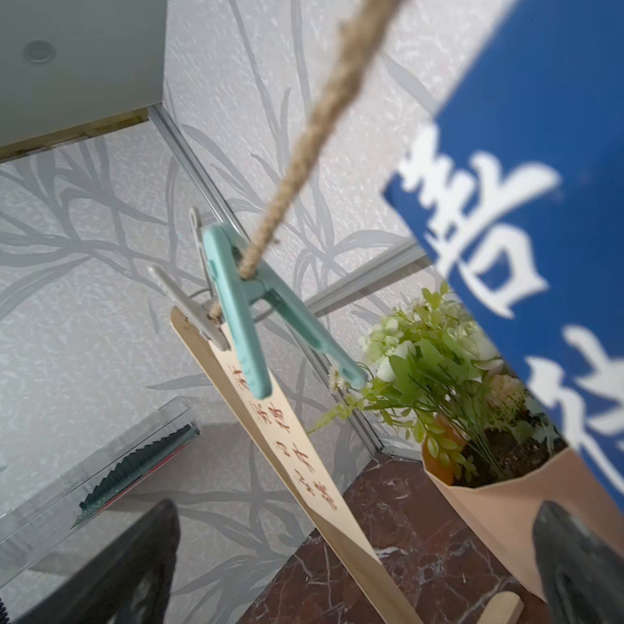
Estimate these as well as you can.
fingertip distance (the flower pot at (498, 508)) ... 11.6 in
